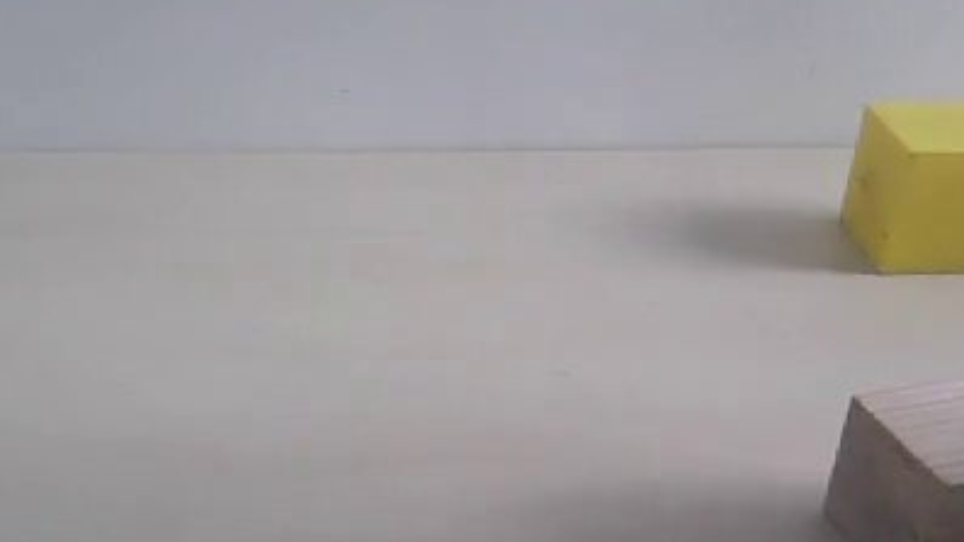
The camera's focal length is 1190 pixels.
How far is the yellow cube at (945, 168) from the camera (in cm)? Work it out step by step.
Physical size ≈ 7.6 cm
Edge pixels: (945, 103), (945, 271)
Size in the image = 271 − 103 = 168 px
Depth = focal length × physical size / size in the image = 1190 × 7.6 / 168 = 53.8 cm
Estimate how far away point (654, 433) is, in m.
0.450
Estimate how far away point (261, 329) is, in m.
0.511
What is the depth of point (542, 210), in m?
0.605
